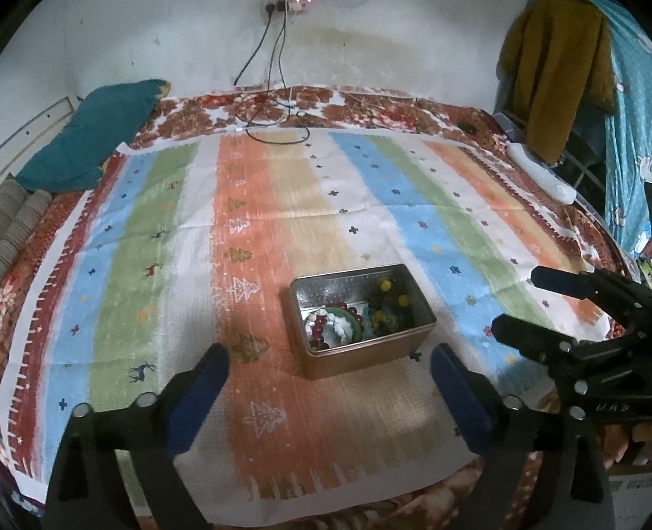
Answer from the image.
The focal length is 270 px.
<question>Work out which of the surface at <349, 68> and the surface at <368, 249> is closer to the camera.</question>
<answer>The surface at <368, 249>.</answer>
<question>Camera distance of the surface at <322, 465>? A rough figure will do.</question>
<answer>About 20 centimeters.</answer>
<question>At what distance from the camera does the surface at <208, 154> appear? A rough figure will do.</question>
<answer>About 58 centimeters.</answer>
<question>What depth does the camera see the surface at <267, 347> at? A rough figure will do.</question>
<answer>About 28 centimeters.</answer>
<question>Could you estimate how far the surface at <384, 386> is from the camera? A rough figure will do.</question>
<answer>About 27 centimeters.</answer>
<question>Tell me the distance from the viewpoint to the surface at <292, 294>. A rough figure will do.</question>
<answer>About 27 centimeters.</answer>
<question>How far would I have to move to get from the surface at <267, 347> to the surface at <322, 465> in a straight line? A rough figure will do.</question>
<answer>About 14 centimeters.</answer>
